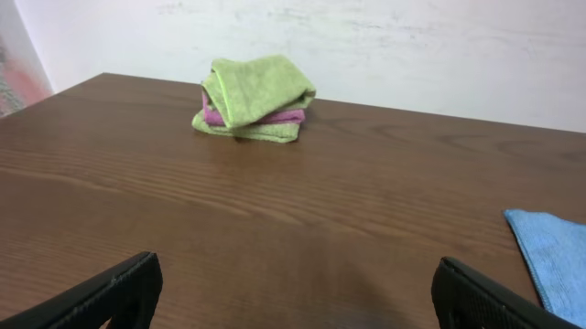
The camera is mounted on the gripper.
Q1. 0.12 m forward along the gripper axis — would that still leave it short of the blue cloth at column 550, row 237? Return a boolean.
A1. True

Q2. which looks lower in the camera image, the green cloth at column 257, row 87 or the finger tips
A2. The finger tips

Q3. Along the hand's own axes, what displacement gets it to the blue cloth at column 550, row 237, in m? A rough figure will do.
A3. 0.29 right; 0.15 down; 0.19 forward

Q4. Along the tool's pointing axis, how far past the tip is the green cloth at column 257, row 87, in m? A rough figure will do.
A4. 0.39

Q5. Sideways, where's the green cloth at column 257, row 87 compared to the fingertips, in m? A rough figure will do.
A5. 0.06 left

